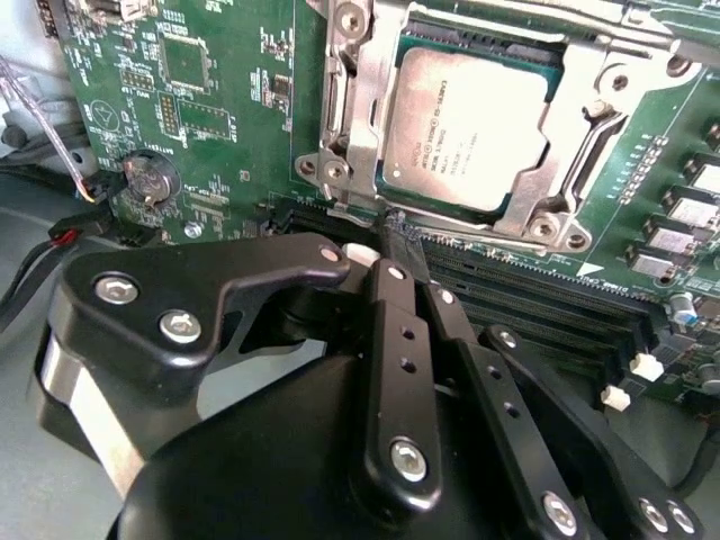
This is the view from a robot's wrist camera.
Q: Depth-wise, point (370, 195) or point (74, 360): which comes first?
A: Point (74, 360)
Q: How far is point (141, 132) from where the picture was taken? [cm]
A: Around 17.1 centimeters
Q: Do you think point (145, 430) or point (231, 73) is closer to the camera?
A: Point (145, 430)
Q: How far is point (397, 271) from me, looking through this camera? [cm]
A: Around 12.2 centimeters
